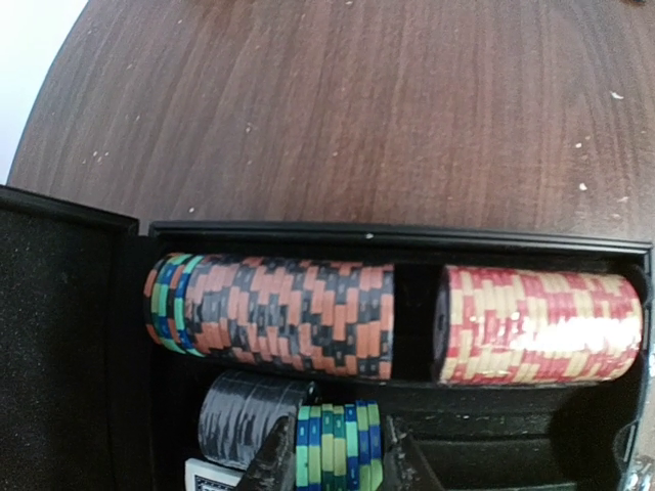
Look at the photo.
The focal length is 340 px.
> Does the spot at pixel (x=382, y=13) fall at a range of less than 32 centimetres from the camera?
yep
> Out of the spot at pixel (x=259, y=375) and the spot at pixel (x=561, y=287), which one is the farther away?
the spot at pixel (x=259, y=375)
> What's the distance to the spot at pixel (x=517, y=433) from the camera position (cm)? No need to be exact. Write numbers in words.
twelve centimetres
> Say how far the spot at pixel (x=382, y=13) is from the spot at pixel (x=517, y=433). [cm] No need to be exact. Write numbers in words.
twenty-two centimetres
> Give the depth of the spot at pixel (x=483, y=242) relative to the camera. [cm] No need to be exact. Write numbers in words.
ten centimetres
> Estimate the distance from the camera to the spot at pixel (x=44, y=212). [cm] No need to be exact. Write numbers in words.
ten centimetres
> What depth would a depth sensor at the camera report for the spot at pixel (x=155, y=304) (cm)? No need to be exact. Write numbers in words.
eleven centimetres
